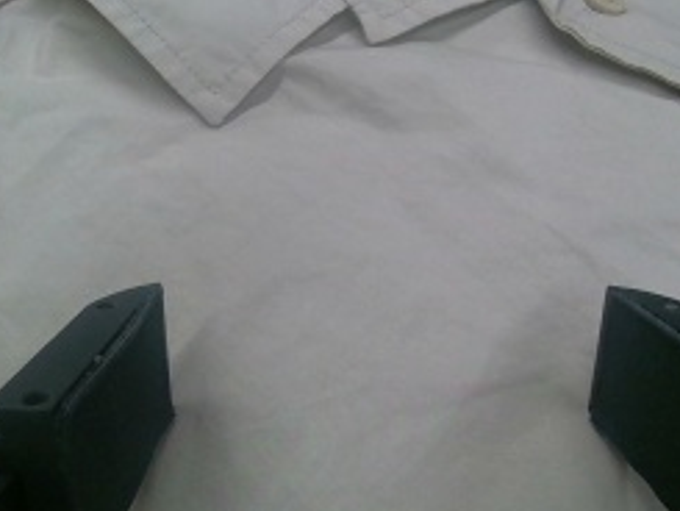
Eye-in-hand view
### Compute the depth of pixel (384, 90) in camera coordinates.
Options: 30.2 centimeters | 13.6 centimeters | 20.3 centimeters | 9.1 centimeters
13.6 centimeters

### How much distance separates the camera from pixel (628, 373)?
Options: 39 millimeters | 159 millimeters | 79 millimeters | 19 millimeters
79 millimeters

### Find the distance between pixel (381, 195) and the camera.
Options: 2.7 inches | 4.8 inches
4.8 inches

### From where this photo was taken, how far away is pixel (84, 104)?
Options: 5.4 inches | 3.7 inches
5.4 inches

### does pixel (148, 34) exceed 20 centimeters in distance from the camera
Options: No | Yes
No

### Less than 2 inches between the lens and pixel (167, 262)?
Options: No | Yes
No

